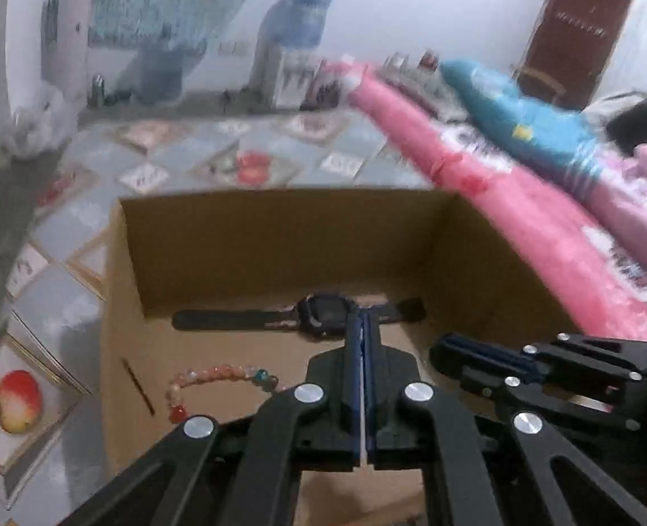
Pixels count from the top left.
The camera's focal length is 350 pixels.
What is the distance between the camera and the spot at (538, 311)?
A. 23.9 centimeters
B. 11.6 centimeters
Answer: A. 23.9 centimeters
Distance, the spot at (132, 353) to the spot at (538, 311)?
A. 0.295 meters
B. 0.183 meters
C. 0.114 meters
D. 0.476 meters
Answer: A. 0.295 meters
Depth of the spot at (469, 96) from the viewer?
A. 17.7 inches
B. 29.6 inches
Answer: B. 29.6 inches
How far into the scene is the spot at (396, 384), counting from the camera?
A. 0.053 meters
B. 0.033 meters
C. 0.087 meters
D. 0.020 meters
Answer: C. 0.087 meters
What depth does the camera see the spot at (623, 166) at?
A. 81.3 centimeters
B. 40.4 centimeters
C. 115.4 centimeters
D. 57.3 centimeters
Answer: A. 81.3 centimeters
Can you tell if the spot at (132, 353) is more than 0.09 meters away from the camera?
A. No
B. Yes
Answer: B. Yes
